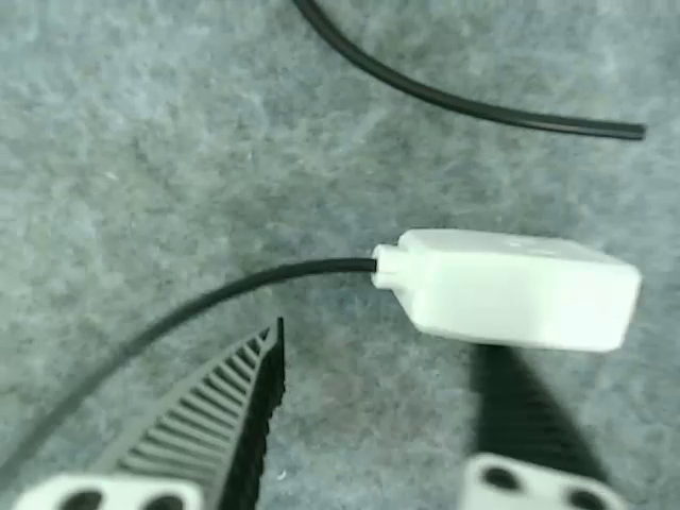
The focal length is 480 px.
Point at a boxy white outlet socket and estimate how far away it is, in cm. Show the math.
Location: (514, 288)
Opposite edges: (372, 277), (635, 301)
Apparent size = √((635 - 372)² + (301 - 277)²) = 264 px
Real size ≈ 5.6 cm
Depth = focal length × real size / apparent size = 480 × 5.6 / 264 = 10.2 cm
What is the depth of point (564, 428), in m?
0.086
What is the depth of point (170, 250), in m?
0.116
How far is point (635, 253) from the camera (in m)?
0.142
